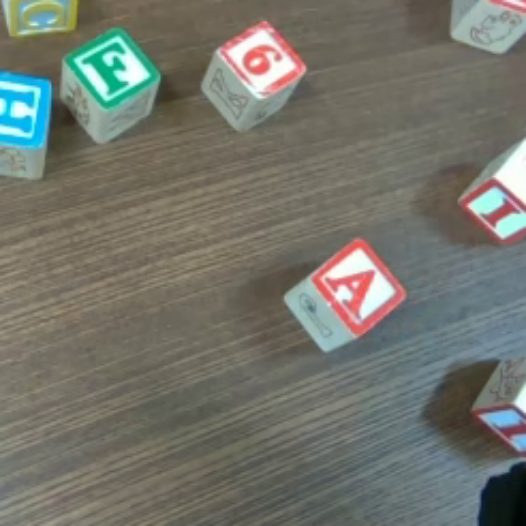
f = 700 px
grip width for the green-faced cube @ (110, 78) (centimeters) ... 3.8
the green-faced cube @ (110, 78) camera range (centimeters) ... 27.9
